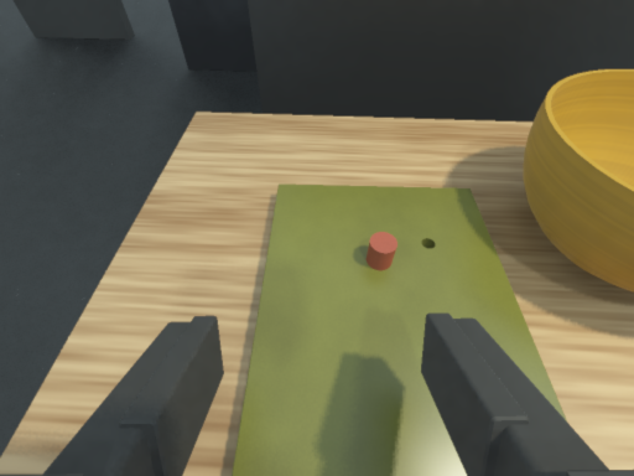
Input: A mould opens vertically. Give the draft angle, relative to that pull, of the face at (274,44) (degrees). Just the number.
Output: 0
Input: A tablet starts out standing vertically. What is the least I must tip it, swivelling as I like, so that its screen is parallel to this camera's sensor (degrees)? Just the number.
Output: 50
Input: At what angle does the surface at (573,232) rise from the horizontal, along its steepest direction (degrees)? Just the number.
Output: 68
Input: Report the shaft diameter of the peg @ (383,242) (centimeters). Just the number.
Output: 1.4
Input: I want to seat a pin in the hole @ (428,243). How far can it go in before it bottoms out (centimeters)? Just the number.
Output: 0.8
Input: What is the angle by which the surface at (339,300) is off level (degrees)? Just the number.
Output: 0
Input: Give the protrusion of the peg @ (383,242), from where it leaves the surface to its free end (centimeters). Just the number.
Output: 1.5
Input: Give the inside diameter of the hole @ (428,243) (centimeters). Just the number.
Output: 0.8
